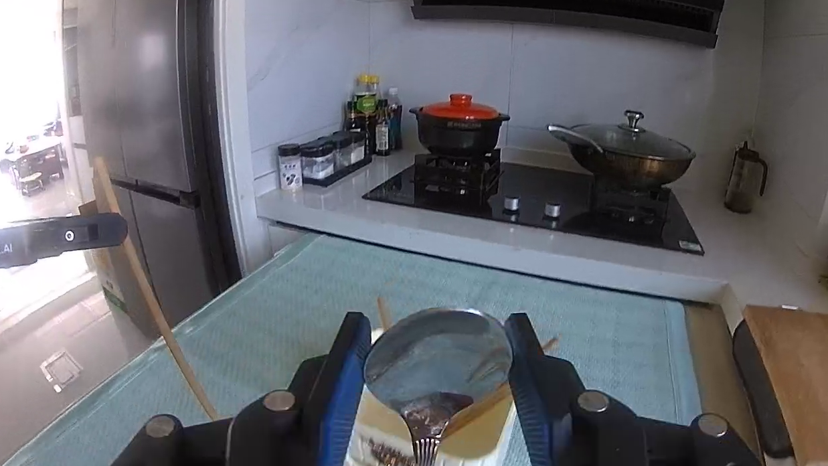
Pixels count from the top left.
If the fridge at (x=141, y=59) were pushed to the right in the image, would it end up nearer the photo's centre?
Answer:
yes
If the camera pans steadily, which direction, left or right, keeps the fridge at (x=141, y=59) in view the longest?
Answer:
left
